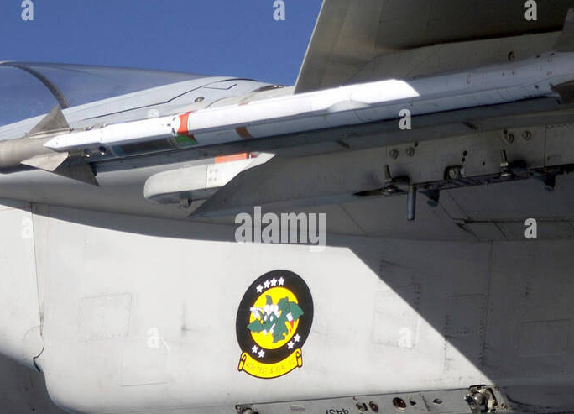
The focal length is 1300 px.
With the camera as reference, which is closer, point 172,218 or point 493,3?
point 493,3

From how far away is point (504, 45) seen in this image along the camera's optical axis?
5670 mm

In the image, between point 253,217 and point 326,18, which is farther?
point 253,217

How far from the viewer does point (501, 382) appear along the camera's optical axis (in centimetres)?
632

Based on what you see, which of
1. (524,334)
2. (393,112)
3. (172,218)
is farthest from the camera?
(172,218)

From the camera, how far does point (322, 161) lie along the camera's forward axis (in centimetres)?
608

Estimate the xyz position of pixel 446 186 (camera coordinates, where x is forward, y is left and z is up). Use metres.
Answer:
(5.67, -0.70, 0.09)

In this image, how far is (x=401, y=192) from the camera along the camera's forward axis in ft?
19.1

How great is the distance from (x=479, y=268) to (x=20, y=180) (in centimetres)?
286

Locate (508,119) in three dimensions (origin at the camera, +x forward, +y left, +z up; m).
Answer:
(5.34, -0.91, 0.36)

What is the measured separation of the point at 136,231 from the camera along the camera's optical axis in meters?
7.52

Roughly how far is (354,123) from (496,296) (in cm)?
147

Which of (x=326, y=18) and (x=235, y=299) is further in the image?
(x=235, y=299)

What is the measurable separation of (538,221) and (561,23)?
1098mm

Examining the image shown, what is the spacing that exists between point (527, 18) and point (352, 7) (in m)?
0.75

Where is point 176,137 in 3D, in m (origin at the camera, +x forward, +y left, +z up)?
(5.79, 0.49, 0.31)

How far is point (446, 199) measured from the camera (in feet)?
21.0

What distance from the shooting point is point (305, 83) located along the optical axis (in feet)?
19.3

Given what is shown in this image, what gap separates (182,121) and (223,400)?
6.23 feet

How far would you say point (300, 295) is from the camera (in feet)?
22.6

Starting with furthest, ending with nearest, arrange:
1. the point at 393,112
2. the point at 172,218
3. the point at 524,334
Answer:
1. the point at 172,218
2. the point at 524,334
3. the point at 393,112

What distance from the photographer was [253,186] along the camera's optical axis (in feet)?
20.9

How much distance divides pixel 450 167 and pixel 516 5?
73cm
